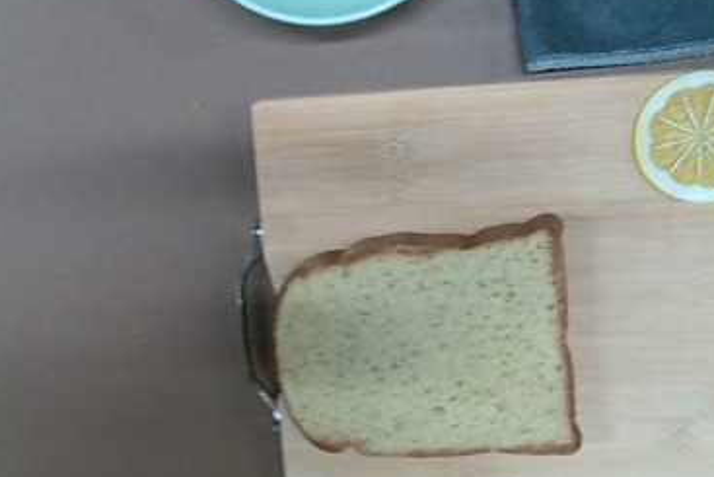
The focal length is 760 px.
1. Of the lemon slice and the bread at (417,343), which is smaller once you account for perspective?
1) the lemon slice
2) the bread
1
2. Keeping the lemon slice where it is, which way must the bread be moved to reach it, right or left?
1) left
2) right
2
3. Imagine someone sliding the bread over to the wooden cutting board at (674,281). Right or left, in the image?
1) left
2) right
2
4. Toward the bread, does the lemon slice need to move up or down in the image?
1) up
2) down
2
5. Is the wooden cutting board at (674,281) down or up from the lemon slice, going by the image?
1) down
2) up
1
